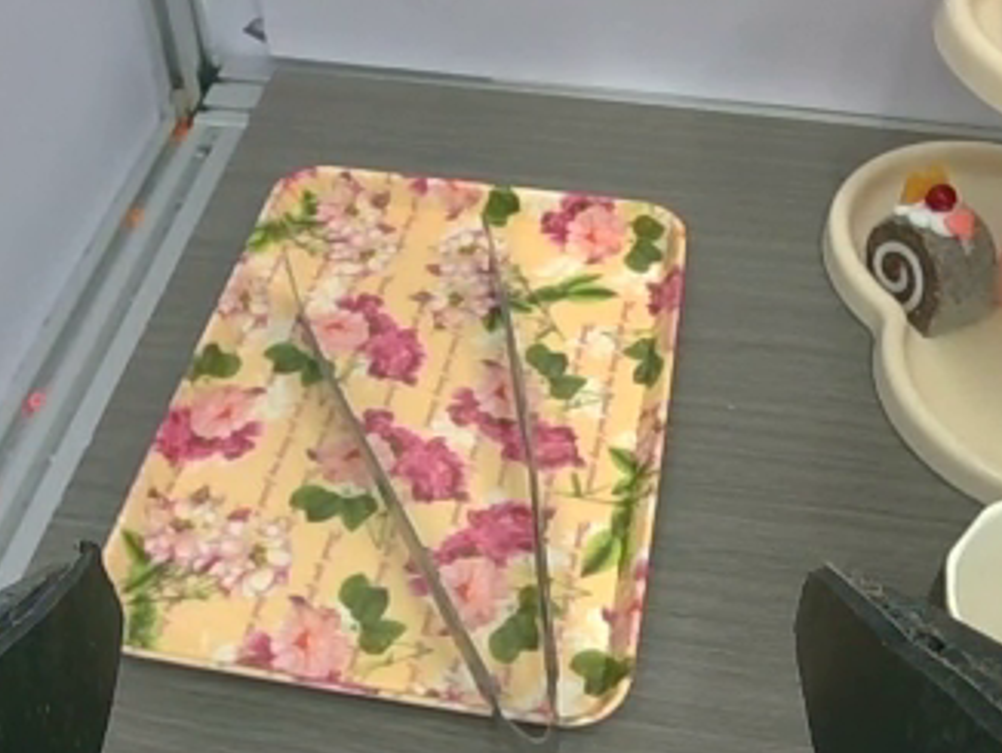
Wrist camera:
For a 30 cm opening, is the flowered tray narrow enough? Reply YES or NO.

YES.

